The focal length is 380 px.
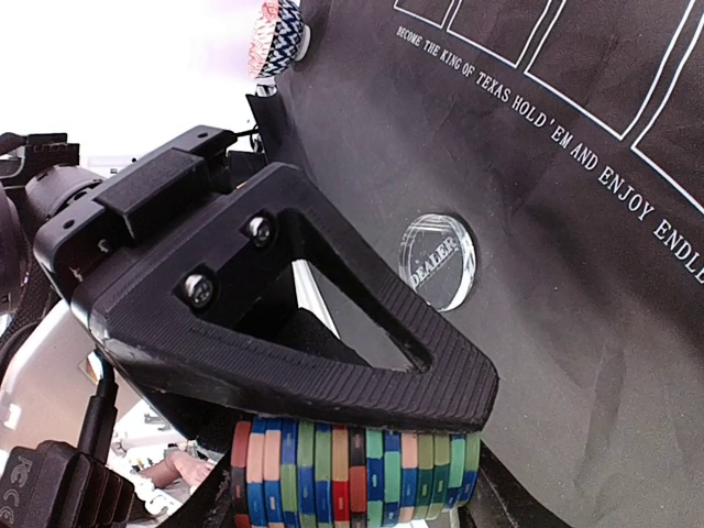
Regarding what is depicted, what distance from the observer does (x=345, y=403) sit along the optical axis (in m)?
0.066

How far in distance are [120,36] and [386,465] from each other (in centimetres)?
64.8

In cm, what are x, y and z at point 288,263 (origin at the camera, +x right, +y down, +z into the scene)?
(-1.7, 0.0, 9.7)

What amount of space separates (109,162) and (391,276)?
15.77 inches

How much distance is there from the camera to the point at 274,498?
6.1 centimetres

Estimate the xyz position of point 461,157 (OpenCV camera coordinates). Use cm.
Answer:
(6.3, -6.1, 20.9)

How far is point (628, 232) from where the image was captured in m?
0.125

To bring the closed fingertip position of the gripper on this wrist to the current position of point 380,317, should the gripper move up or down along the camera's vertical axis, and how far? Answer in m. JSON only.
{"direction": "up", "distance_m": 0.040}

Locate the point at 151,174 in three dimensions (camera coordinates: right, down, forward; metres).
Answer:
(-0.048, -0.021, 0.079)

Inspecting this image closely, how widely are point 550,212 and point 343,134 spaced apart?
0.716 feet

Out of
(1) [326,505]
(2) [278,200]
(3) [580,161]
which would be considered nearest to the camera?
(1) [326,505]

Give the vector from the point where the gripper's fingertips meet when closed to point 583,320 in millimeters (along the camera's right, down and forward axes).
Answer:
(100, -26, 51)

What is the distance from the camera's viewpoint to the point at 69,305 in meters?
0.069

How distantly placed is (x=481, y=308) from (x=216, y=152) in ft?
0.521

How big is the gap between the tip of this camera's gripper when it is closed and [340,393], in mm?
39

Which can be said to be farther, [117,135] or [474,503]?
[117,135]

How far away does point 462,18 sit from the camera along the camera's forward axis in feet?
0.647

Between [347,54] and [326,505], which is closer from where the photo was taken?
[326,505]

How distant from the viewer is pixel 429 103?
23.1 cm

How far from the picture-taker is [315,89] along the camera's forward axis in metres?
0.385

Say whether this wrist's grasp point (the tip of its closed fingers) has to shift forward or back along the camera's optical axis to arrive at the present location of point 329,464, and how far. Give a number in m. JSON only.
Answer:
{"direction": "back", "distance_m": 0.028}

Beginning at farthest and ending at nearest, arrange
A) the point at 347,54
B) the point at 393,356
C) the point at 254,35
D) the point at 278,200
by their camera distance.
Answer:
the point at 254,35, the point at 347,54, the point at 393,356, the point at 278,200

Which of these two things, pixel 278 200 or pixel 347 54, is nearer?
pixel 278 200

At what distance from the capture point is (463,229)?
0.685 feet

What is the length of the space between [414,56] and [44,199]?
243 millimetres

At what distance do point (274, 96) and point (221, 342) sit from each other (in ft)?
1.707

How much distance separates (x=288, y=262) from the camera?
97mm
